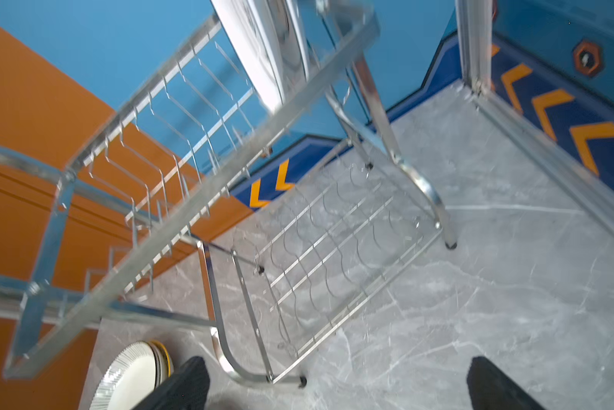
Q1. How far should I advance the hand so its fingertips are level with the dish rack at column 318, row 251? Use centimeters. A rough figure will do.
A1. 37

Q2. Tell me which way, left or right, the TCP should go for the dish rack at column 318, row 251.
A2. left

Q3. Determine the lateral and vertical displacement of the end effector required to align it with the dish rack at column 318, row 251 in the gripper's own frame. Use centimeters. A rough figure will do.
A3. 5 left, then 18 down

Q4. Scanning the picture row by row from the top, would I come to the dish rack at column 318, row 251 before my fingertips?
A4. yes

